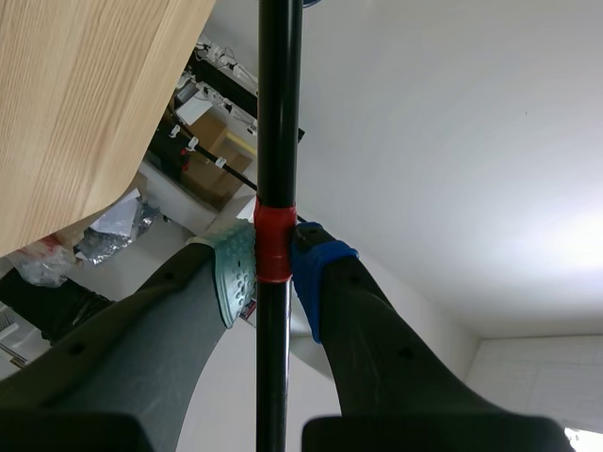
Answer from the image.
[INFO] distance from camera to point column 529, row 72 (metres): 1.1
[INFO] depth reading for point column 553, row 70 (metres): 1.0
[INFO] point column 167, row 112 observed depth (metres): 1.7
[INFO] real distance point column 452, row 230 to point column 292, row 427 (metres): 1.6
